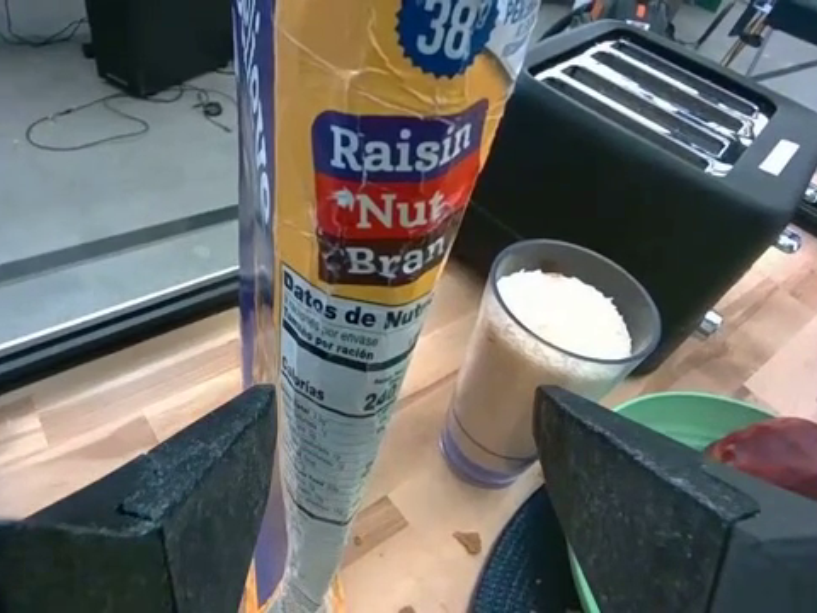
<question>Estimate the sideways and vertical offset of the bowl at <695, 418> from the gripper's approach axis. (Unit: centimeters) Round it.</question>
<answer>23 to the right; 15 down</answer>
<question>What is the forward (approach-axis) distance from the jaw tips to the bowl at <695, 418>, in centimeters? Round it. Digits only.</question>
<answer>24</answer>
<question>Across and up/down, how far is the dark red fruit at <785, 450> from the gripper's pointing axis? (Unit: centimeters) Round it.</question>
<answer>24 to the right; 13 down</answer>
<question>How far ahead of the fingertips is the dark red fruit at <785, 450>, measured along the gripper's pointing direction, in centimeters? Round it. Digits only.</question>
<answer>18</answer>
